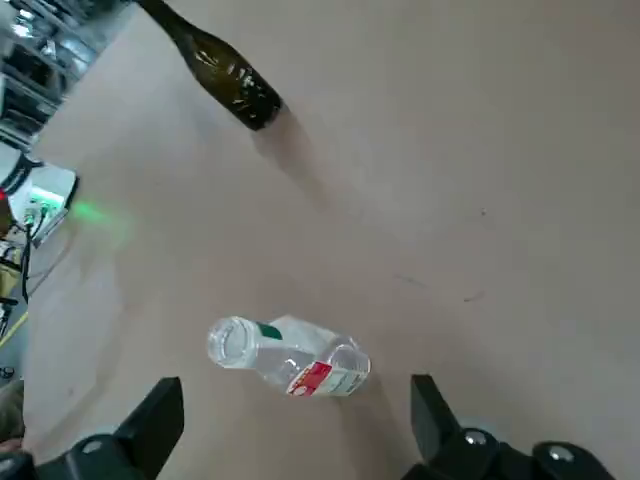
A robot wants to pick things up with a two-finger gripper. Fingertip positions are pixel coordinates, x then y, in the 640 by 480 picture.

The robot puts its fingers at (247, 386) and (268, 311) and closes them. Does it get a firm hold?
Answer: Yes

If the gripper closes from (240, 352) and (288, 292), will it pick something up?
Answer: No

